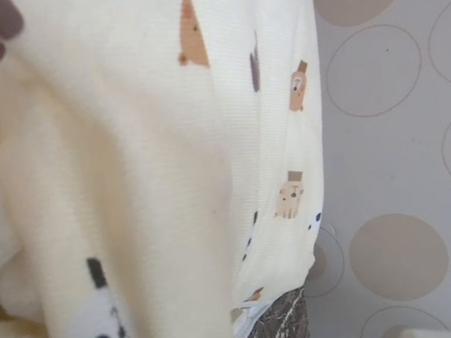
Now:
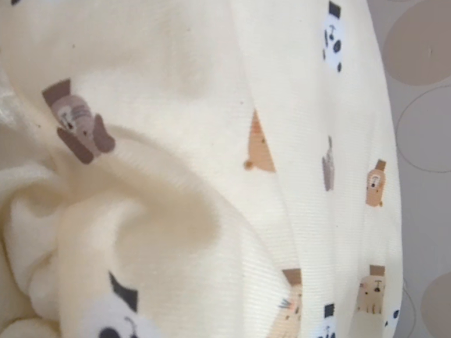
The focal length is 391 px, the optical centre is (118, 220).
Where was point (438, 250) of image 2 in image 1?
[365, 196]
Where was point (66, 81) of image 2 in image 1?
moved
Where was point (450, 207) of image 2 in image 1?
[376, 152]
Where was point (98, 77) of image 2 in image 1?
moved
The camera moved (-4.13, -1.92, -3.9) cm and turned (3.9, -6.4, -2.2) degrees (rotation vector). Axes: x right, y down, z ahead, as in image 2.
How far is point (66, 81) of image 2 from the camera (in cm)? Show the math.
Match in image 1: it moved, so can't triangulate
Depth ≈ 11.9 cm
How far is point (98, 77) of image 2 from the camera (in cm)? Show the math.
Match in image 1: it moved, so can't triangulate
Depth ≈ 11.8 cm
